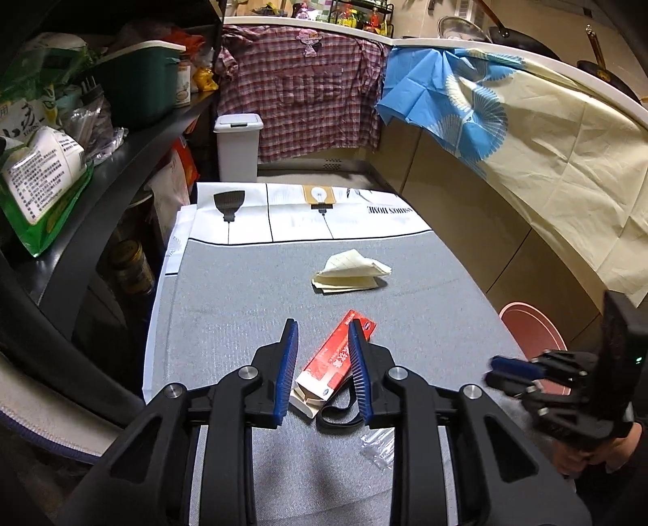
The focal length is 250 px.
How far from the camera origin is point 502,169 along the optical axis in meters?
0.48

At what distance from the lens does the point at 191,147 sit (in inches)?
34.58

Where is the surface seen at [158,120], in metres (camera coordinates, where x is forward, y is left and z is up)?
(0.339, 0.318, 0.273)

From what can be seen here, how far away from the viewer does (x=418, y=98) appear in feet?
2.42

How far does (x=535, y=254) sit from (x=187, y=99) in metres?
0.99

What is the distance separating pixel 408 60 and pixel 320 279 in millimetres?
1052

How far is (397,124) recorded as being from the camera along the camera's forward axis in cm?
98.9

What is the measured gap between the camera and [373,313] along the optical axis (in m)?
0.30

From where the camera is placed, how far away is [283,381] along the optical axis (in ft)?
0.25

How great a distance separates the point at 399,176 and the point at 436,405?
44.36 inches

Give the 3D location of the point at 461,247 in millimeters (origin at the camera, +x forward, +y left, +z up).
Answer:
(759, -465, 54)

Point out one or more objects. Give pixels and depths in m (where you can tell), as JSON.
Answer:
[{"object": "grey table cover", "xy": [243, 307], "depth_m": 0.273}, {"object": "black band", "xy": [338, 419]}, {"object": "crumpled cream paper", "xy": [350, 273], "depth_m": 0.312}, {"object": "red carton", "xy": [325, 365], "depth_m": 0.216}, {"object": "white lidded bin", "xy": [237, 148], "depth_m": 0.855}]

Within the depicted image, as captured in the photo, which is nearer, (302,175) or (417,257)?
(417,257)

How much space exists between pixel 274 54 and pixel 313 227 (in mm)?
935

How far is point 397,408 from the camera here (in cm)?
6.4

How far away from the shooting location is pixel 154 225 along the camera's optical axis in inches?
18.84

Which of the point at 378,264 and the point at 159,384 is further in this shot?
the point at 378,264
